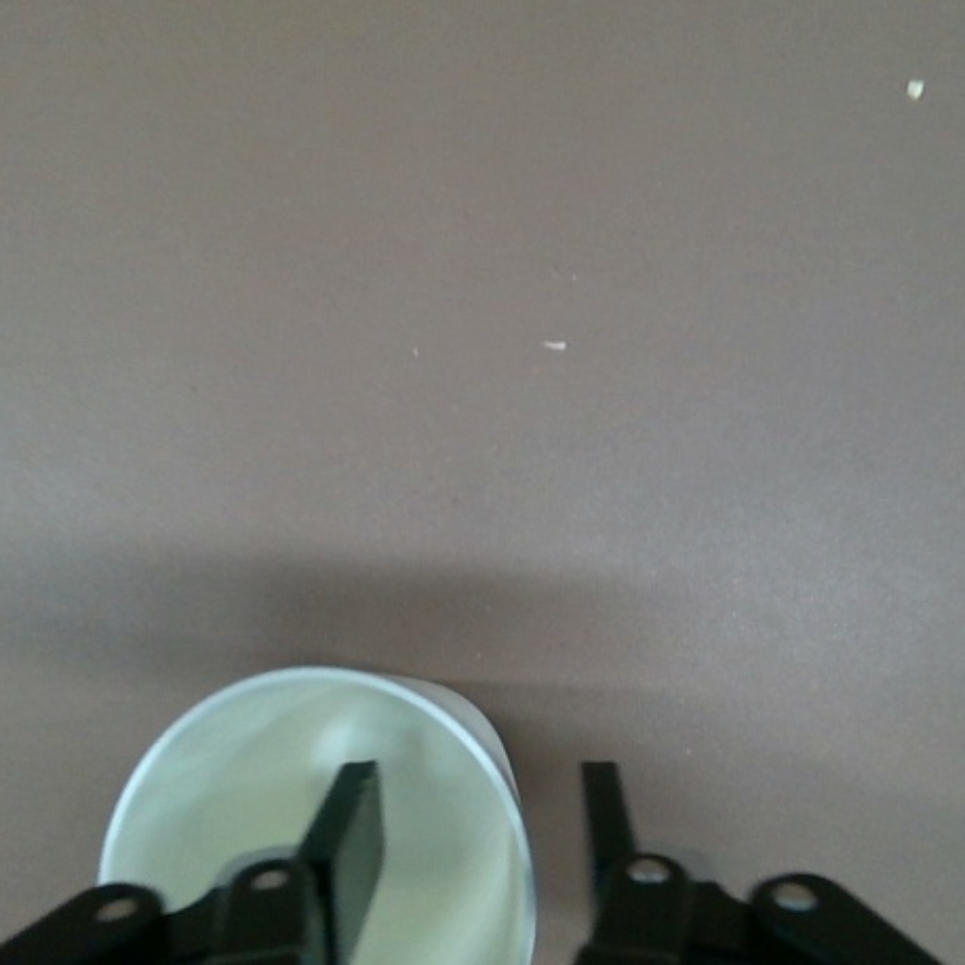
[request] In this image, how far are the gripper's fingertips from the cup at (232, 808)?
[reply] 2.2 inches.
